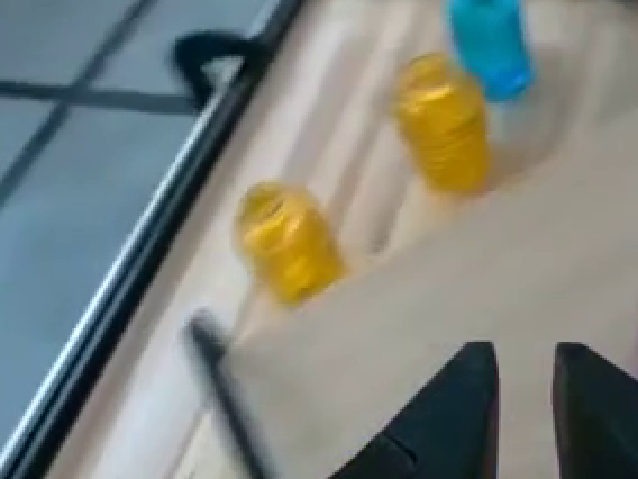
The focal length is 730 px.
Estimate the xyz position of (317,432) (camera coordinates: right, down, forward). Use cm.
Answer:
(0.1, 8.8, 33.7)

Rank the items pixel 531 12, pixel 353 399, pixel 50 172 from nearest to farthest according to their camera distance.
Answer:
pixel 353 399 → pixel 531 12 → pixel 50 172

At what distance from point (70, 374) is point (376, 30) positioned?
41.2 cm

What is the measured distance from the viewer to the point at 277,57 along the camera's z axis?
745mm

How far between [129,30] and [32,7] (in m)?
0.46

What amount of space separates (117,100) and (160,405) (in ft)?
6.01

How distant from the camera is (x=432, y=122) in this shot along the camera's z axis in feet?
1.72

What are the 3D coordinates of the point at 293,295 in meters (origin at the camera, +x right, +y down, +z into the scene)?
(-0.016, 0.040, 0.537)

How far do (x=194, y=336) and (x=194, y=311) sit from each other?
0.25 metres

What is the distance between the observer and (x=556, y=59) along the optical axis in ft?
2.06

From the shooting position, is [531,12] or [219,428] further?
[531,12]

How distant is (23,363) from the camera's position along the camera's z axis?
5.826ft

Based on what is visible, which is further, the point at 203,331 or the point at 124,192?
the point at 124,192

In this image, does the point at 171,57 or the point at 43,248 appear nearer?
the point at 171,57

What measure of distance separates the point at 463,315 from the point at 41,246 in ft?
5.91

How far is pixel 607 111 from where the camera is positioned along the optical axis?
574 millimetres

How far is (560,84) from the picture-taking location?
0.61 m

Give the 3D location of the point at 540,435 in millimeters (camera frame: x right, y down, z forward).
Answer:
(95, 84, 300)

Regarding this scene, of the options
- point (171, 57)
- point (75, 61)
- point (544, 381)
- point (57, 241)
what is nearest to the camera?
point (544, 381)

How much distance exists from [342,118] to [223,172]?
0.378 ft

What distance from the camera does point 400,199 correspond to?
1.944 feet

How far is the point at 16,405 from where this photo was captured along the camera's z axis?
1.71 metres

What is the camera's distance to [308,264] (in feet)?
1.70
